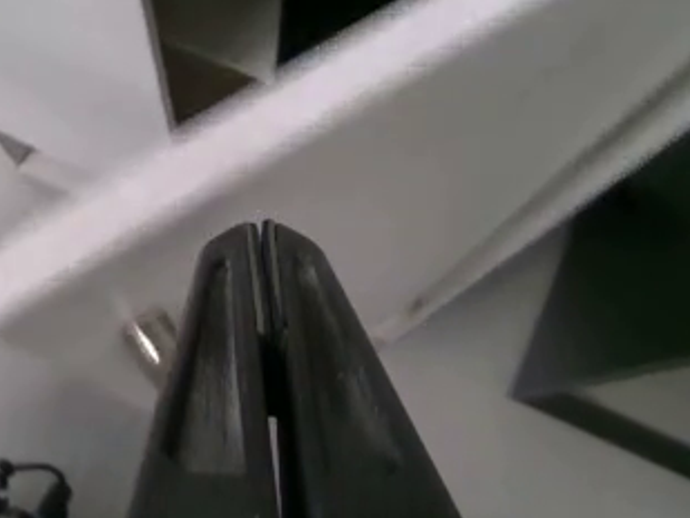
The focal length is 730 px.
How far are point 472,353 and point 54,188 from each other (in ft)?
2.09

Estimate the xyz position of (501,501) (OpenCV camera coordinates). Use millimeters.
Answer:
(197, 316, 990)

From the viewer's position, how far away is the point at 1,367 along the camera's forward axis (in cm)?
96.1

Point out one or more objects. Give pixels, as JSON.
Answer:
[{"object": "door handle", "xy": [146, 342]}, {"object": "open door", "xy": [391, 135]}]

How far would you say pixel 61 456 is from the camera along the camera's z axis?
949 mm

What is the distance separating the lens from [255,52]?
68.5cm

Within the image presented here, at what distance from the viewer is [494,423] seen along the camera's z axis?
1014 mm

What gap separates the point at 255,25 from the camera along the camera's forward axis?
695mm

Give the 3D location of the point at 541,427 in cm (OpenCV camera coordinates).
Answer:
(25.3, 22.4, 102.1)

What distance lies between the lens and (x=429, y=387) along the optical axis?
39.95 inches

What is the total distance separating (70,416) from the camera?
3.144ft

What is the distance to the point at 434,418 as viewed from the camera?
1003 millimetres
